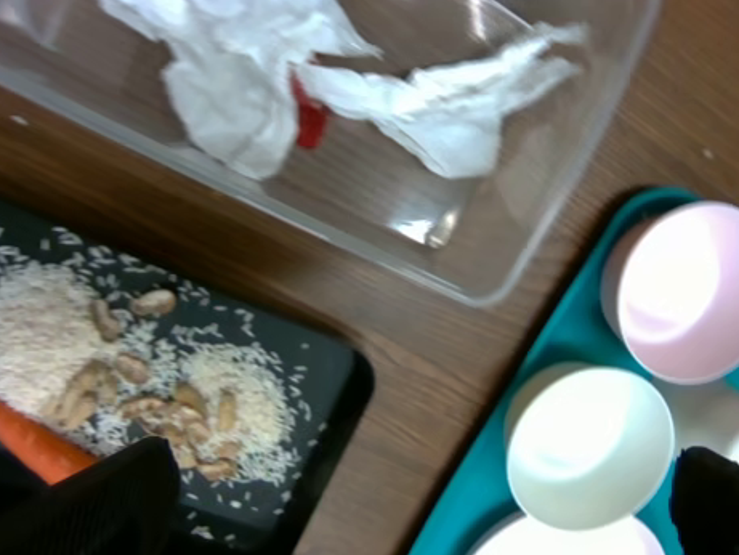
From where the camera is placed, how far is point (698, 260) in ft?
1.14

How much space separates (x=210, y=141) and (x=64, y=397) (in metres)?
0.18

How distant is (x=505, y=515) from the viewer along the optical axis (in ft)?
1.27

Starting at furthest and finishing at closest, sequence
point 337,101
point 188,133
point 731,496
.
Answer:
point 188,133 > point 337,101 > point 731,496

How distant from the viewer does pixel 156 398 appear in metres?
0.34

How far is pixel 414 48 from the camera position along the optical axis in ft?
1.05

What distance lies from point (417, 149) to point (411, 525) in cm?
27.1

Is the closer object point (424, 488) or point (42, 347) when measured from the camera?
point (42, 347)

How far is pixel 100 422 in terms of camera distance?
342mm

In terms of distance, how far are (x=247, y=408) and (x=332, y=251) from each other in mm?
116

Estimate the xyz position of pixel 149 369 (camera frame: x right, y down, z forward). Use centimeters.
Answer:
(-13.6, 5.8, 34.0)

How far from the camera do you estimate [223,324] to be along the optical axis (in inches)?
13.39

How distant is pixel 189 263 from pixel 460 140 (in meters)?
0.18

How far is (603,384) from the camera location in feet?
1.10

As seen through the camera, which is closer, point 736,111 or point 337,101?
point 337,101

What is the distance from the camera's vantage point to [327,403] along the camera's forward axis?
35.8 cm

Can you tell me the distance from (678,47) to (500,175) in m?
0.15

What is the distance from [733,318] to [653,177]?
116 mm

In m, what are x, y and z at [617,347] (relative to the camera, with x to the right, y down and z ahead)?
(0.186, 0.052, 0.371)

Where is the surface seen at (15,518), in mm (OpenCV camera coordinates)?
(-43, 29, 68)

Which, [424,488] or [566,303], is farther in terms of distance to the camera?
[424,488]

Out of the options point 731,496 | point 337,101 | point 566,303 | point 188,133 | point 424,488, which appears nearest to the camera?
point 731,496

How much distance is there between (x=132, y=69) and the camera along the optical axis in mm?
313
